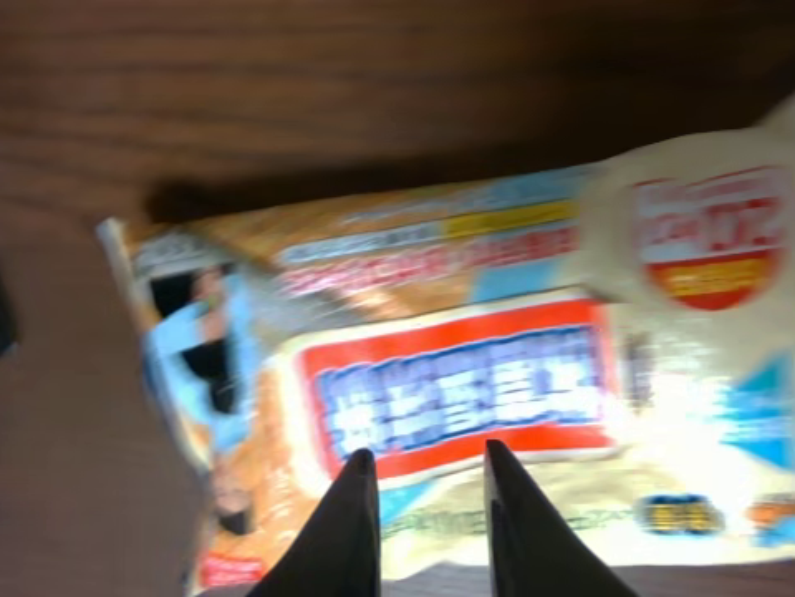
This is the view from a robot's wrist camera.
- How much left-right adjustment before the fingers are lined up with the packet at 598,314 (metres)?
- 0.048 m right
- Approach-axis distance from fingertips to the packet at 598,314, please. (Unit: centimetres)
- 5.5 cm
